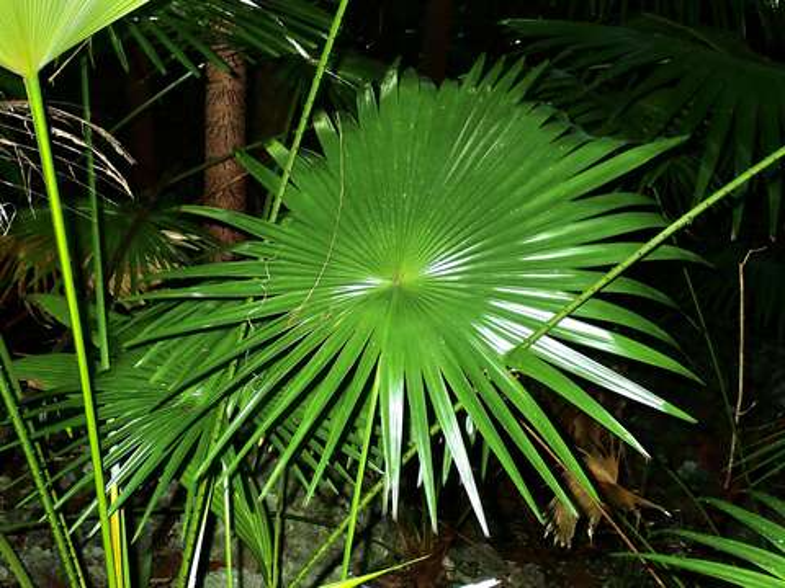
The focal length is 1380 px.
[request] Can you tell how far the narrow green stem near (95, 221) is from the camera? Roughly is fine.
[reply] 3.0 m.
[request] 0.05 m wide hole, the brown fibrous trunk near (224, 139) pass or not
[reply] No.
